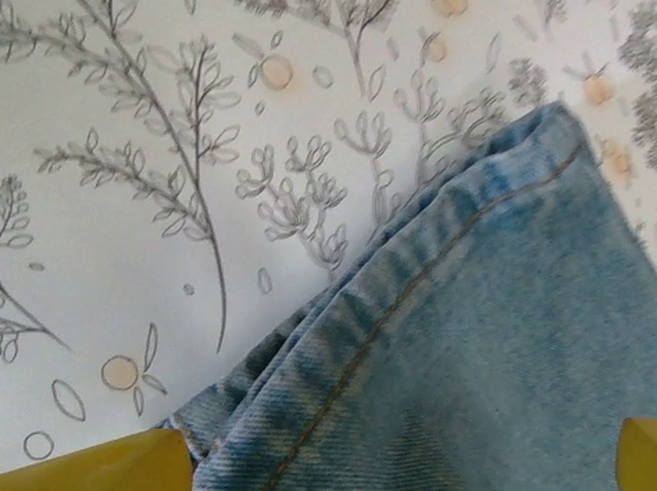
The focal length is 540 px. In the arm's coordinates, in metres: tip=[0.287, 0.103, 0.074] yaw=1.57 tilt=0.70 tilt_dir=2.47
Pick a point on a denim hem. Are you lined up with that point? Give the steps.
Denim hem: at (374, 304)
Where the gripper would land, going straight down: (329, 412)
Offset right in the picture ≈ 0.013 m
Offset up in the picture ≈ 0.025 m
Picture right, in the arm's axes = (cos(yaw), sin(yaw)) = (cos(1.57), sin(1.57)) = (0.001, 1.000)
Picture up, in the arm's axes = (-sin(yaw), cos(yaw)) = (-1.000, 0.001)
Move = offset right × picture right + offset up × picture up = 0.013 × (0.001, 1.000) + 0.025 × (-1.000, 0.001) = (-0.025, 0.013) m
New position = tip + move = (0.287, 0.103) + (-0.025, 0.013) = (0.262, 0.116) m
Distance to move = √((-0.025)² + 0.013²) = 0.028 m
Lined up (within 0.02 m)? 0.028 ≥ 0.02, so no
